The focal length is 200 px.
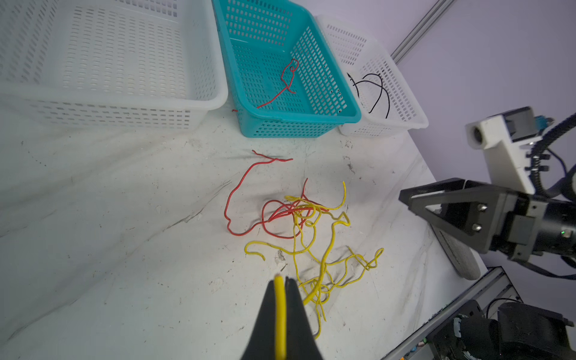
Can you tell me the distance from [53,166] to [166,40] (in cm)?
30.2

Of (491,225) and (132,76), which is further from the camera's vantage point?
(132,76)

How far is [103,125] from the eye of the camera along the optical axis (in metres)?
0.286

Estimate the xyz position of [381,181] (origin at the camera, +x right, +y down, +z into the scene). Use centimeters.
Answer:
(25.7, 1.1, 52.6)

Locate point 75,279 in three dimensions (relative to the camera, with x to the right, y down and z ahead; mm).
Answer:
(-231, 106, 226)

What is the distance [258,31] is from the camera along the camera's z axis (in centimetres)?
52.3

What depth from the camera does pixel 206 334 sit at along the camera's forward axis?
0.252 metres

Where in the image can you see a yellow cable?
(279,311)

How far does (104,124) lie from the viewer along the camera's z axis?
28.4cm

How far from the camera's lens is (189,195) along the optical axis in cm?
31.4

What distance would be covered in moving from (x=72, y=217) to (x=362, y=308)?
0.443 m

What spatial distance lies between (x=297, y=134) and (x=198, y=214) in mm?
248

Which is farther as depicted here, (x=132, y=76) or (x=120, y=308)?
(x=132, y=76)

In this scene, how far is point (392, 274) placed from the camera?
41.1 centimetres

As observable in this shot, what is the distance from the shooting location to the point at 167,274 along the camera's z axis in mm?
261

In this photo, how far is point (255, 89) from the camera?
0.471 meters

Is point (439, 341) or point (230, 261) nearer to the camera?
point (230, 261)

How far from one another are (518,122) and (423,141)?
1.899 feet
